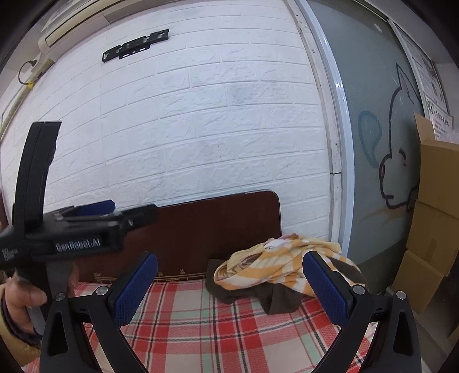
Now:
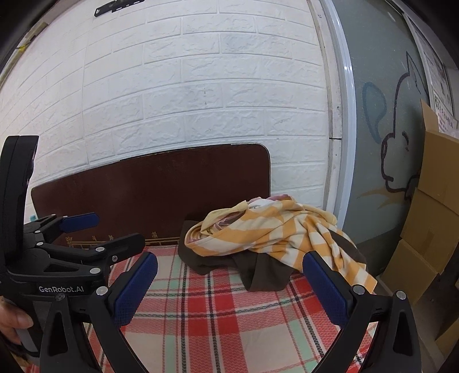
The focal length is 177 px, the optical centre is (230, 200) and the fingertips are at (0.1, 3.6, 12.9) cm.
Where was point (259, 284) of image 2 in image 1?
[275, 308]
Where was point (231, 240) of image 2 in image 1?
[252, 276]
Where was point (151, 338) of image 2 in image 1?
[190, 357]
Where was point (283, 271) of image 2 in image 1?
[294, 297]
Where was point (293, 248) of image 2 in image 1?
[302, 278]
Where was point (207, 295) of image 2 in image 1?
[234, 320]
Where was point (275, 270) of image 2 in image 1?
[288, 297]
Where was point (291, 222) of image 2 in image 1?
[300, 257]
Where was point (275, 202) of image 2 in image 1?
[286, 242]
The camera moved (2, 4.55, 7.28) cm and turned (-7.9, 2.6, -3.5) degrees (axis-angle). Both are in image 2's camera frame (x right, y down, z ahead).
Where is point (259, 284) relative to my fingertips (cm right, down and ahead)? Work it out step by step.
In image 1: (275, 308)
Lens distortion: too large to triangulate
Depth by eye ~ 30.4 cm
Right of the camera ~ 5.3 cm
Down from the camera ~ 15.7 cm
From the fingertips = (right, down, depth) - fingertips = (5.3, 15.7, 30.4) - (0.1, 3.6, 12.9) = (5.2, 12.1, 17.5) cm
Would closing now pinch that exact spot? no
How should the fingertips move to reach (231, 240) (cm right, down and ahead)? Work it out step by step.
In image 1: (252, 276)
Lens distortion: small
With the camera's turn undone = (252, 276) rotated by (7.9, -2.6, 3.5) degrees = (239, 249)
Shift in y = 249 - 240 = 9 px, too small to triangulate
Depth by eye ~ 32.5 cm
Right of the camera = (x - centre x) * depth / focal length = (231 - 230) * 32.5 / 177 = 0.2 cm
Down from the camera = (y - centre y) * depth / focal length = (240 - 200) * 32.5 / 177 = 7.3 cm
From the fingertips = (right, down, depth) - fingertips = (0.2, 7.3, 32.5) - (0.1, 3.6, 12.9) = (0.1, 3.7, 19.6) cm
Would closing now pinch that exact spot? no
